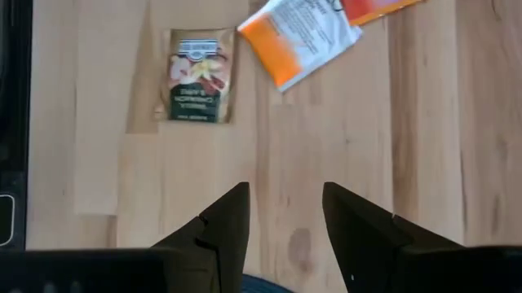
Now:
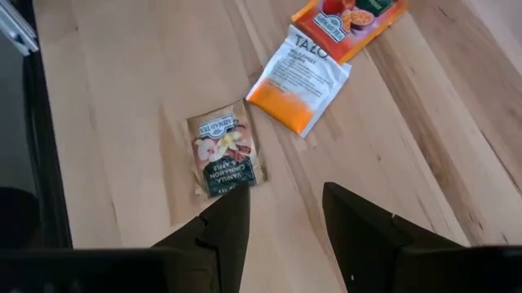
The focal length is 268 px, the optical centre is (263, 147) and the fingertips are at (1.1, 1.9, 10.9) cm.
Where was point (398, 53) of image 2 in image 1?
[419, 36]
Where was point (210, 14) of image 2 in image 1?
out of view
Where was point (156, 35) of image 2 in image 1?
out of view
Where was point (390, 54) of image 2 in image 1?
[409, 34]
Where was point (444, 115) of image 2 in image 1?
[433, 121]
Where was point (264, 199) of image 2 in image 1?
[219, 141]
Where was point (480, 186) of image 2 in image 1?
[431, 201]
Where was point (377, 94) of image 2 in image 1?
[375, 72]
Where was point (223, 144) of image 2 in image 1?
[199, 70]
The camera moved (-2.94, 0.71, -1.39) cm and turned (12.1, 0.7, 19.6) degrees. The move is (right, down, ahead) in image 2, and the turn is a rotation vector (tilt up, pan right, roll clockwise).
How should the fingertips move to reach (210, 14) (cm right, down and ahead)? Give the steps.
In image 1: out of view, so can't triangulate
Depth ≈ 26.3 cm
Right of the camera ≈ -5.3 cm
Down from the camera ≈ -13.3 cm
From the fingertips = (right, down, depth) − fingertips = (-5.3, -13.3, 26.3) − (1.1, 1.9, 10.9) = (-6.4, -15.2, 15.4) cm
Between the fingers? no
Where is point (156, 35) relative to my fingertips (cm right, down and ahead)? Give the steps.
In image 1: out of view, so can't triangulate
Depth ≈ 27.2 cm
Right of the camera ≈ -11.1 cm
Down from the camera ≈ -11.6 cm
From the fingertips = (right, down, depth) − fingertips = (-11.1, -11.6, 27.2) − (1.1, 1.9, 10.9) = (-12.2, -13.5, 16.3) cm
Between the fingers? no
